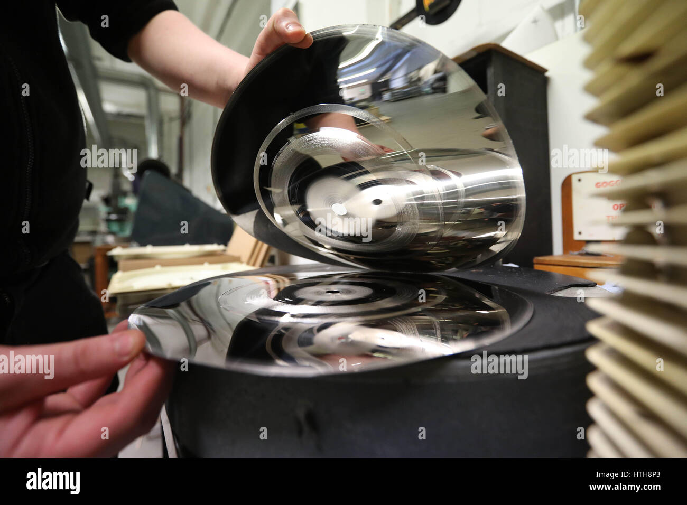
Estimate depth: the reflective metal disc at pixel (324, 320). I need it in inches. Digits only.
13.2
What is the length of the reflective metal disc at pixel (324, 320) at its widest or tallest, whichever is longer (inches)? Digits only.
13.0
